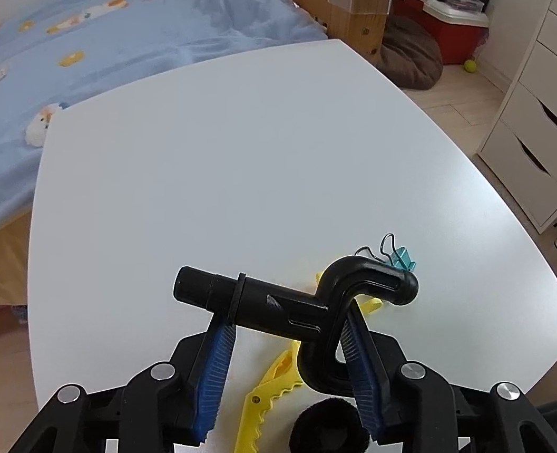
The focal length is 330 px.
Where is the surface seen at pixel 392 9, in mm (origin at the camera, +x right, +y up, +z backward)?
(550, 1070, -1265)

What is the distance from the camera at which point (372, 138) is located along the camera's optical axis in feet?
0.782

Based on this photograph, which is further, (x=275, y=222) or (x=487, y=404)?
(x=275, y=222)

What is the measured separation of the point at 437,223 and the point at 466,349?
8.4 cm

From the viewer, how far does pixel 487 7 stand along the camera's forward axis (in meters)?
1.036

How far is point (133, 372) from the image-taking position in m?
0.144

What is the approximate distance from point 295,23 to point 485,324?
1.467ft

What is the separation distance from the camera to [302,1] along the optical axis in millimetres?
446

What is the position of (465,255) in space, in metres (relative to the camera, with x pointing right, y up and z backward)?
(0.118, -0.018, -0.181)

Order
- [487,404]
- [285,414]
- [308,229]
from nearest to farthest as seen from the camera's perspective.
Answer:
[487,404], [285,414], [308,229]

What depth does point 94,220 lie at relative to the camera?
7.75 inches

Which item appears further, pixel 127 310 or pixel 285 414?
pixel 127 310

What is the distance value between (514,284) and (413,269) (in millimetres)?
76

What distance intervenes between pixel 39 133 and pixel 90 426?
0.444m

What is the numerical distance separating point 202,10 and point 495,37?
53.91 inches

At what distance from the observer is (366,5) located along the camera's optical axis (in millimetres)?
323

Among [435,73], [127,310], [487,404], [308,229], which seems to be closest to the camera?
[487,404]

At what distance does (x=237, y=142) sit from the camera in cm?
23.5

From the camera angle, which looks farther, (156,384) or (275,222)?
(275,222)

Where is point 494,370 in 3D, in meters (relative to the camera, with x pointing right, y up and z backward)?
(0.122, -0.081, -0.140)

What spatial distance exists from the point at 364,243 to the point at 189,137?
0.501 ft

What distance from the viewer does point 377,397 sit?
0.070m

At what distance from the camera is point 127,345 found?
152 mm
